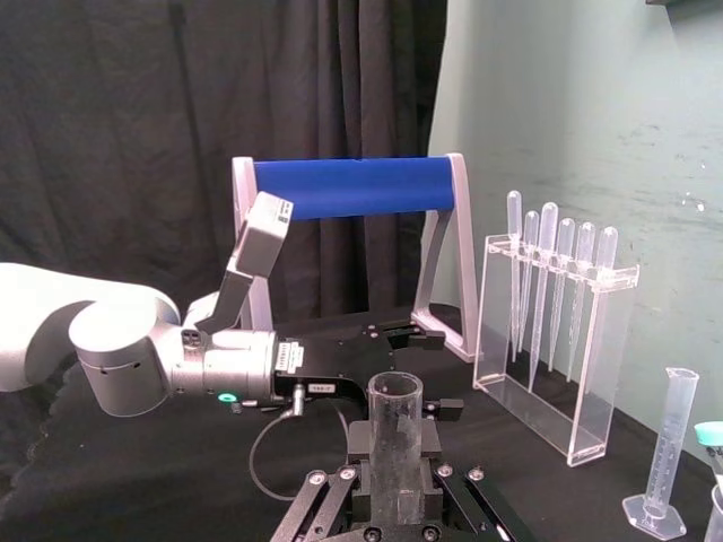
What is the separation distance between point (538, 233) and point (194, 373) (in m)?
0.345

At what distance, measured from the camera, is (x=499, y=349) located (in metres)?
0.546

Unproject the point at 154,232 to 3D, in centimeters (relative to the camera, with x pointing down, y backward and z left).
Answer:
(-11.8, -113.5, 54.2)

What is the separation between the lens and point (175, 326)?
0.352 meters

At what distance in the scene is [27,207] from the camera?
3.468ft

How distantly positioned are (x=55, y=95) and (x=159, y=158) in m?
0.254

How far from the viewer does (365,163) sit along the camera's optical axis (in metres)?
0.540

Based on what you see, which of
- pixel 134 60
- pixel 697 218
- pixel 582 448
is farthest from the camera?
pixel 134 60

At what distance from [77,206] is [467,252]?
0.990 meters

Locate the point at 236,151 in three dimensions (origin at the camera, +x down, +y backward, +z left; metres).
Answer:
(-0.316, -1.107, 0.322)

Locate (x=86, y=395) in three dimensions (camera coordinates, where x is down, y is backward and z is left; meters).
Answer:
(0.146, -0.545, 0.346)

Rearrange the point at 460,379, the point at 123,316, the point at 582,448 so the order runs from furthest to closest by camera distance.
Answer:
the point at 460,379, the point at 582,448, the point at 123,316

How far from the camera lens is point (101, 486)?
0.402m

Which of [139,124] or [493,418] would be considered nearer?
[493,418]

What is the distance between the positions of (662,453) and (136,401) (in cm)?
40.2

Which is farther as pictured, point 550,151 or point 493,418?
point 550,151

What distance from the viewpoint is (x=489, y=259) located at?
0.502m

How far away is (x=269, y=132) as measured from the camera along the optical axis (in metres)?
1.083

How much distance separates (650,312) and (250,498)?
69.2 cm

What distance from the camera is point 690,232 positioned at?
2.166 ft

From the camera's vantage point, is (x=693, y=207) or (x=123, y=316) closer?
(x=123, y=316)

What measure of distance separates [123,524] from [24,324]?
0.588 ft

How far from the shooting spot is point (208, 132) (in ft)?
3.574
